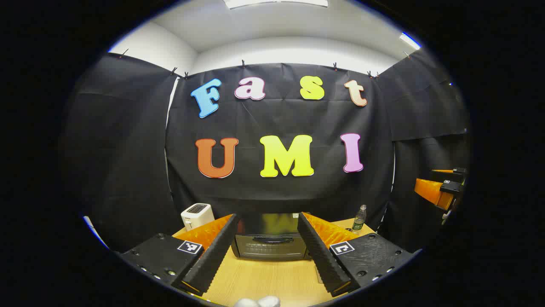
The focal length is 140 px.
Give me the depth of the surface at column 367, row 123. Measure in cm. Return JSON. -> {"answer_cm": 80.5}
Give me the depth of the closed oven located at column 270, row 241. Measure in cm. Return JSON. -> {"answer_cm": 38.5}
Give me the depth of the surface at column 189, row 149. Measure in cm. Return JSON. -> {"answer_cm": 86.2}
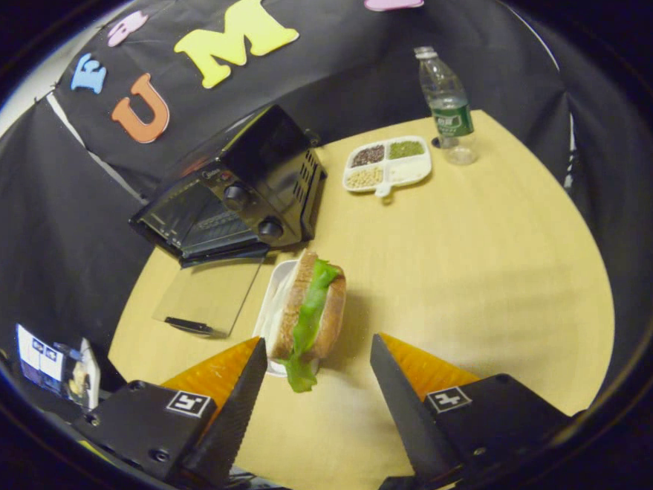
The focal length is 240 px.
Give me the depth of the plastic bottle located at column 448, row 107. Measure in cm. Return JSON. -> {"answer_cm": 25.4}
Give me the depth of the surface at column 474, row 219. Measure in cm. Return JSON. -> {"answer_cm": 26.3}
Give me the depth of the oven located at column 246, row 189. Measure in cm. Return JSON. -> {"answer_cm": 26.5}
